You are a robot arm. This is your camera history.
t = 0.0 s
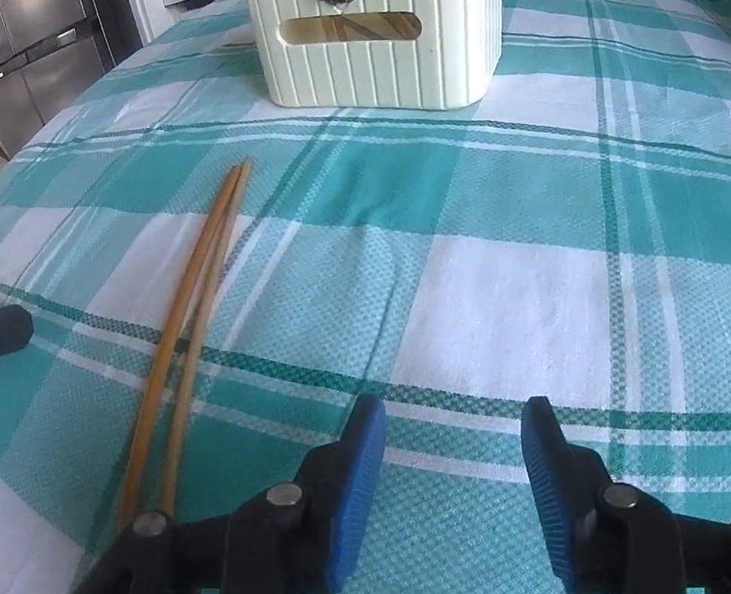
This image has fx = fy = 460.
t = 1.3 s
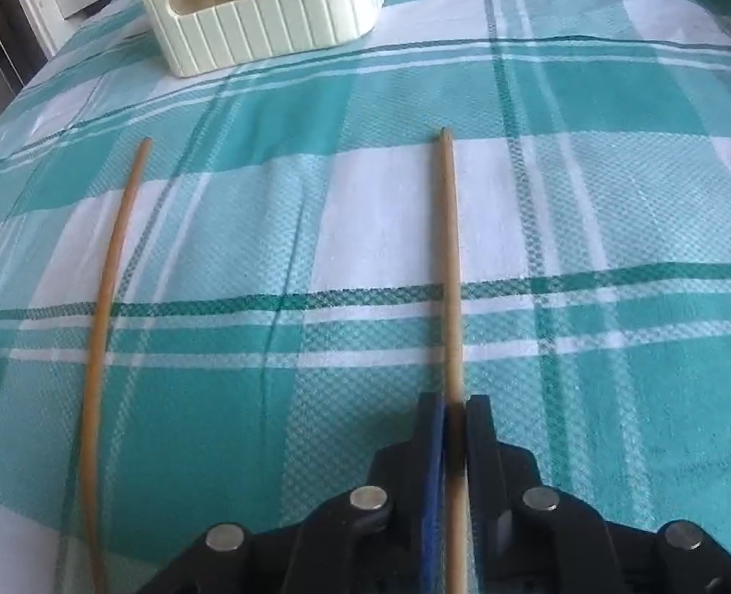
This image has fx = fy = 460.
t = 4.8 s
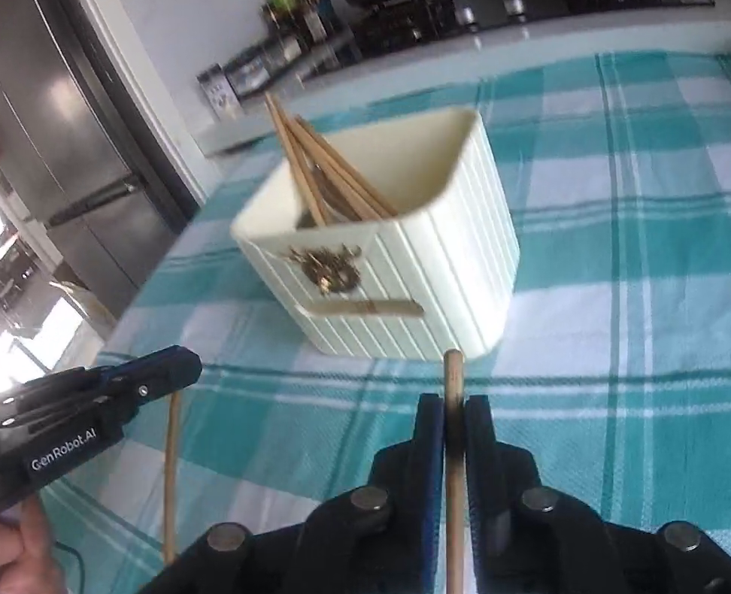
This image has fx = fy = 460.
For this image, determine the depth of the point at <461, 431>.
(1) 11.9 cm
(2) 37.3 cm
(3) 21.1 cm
(1)
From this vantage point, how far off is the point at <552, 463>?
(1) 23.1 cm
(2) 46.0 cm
(1)
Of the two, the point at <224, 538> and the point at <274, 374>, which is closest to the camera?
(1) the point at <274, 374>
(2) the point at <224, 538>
(2)
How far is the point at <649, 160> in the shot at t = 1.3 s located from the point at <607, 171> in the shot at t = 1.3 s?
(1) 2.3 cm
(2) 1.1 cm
(1)
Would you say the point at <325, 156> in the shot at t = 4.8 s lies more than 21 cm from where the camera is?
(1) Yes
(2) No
(1)
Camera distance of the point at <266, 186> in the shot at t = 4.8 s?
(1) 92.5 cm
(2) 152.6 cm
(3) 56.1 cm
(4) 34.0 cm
(4)
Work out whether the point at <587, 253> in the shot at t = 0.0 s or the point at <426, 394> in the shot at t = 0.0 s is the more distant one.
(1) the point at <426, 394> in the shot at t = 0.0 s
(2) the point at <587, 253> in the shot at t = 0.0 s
(2)
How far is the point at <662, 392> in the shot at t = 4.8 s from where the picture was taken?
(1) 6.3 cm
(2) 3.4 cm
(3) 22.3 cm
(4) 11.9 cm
(3)
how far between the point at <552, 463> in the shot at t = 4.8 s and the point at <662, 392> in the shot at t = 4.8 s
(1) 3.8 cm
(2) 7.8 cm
(2)
